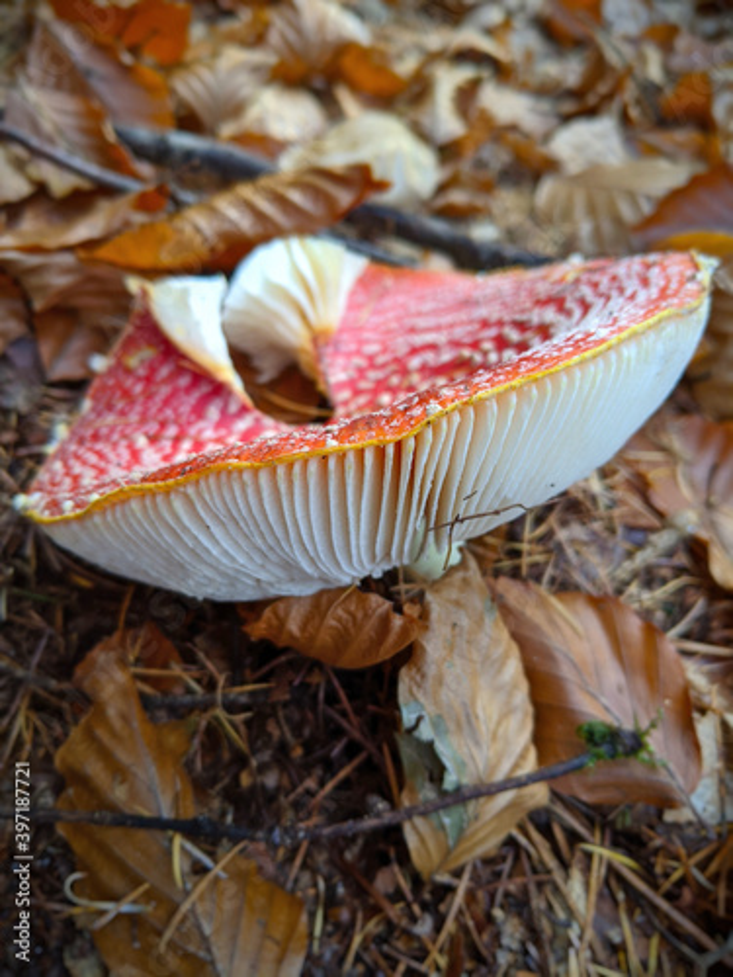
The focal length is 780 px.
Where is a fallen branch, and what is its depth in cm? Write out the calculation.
Location: (362, 215)
Opposite edges: (116, 129), (546, 262)
Apparent size = sqrt((546 - 116)**2 + (262 - 129)**2) = 450 px
True size ~ 14.7 cm
Depth = focal length * true size / apparent size = 780 * 14.7 / 450 = 25.5 cm
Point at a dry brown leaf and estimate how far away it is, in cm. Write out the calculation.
Location: (466, 725)
Opposite edges: (458, 866), (466, 553)
Apparent size = sqrt((466 - 458)**2 + (866 - 553)**2) = 313 px
True size ~ 6.3 cm
Depth = focal length * true size / apparent size = 780 * 6.3 / 313 = 15.7 cm
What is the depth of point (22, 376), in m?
0.207
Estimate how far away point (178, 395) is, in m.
0.183
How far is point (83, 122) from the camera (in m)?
0.236
